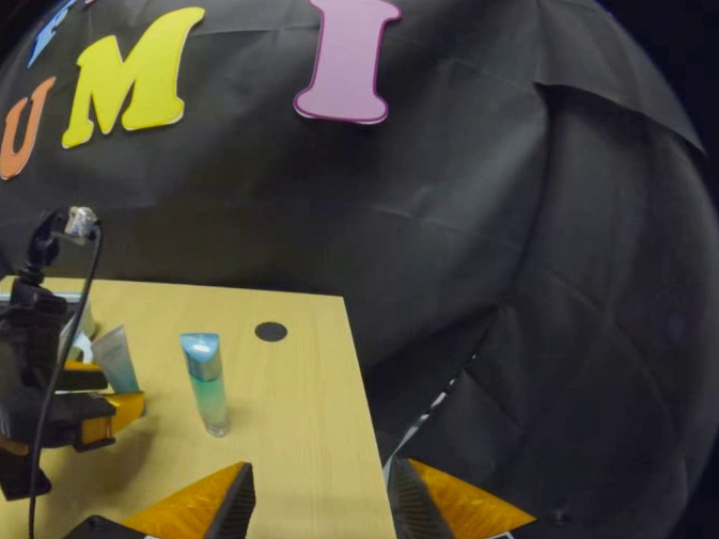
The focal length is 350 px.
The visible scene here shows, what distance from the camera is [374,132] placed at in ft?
2.074

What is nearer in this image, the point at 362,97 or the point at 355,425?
the point at 355,425

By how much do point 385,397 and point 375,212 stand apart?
0.594m

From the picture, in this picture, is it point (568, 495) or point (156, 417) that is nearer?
point (156, 417)

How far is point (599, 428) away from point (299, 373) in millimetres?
625

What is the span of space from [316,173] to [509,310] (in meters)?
0.574

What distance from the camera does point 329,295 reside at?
0.770m

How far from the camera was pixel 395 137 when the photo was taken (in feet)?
2.116

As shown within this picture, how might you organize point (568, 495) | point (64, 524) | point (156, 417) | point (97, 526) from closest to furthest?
point (97, 526), point (64, 524), point (156, 417), point (568, 495)

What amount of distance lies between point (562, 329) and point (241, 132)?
0.783m

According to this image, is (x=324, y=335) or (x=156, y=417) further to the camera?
(x=324, y=335)

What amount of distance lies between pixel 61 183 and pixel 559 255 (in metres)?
1.103

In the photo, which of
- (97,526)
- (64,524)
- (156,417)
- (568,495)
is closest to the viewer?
(97,526)

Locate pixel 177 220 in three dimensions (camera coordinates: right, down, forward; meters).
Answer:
(-0.354, -0.129, 0.638)

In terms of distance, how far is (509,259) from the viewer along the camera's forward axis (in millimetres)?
812

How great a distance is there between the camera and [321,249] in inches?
28.33

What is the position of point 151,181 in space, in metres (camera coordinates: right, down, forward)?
(-0.394, -0.221, 0.593)

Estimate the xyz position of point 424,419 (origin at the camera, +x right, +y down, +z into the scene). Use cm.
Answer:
(22.6, 53.9, 103.3)

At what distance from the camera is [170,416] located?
0.369 meters

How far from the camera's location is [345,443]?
0.400 m

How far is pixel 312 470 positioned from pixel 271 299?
1.415 feet

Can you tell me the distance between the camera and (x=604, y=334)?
580 millimetres

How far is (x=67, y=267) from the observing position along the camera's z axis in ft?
2.040
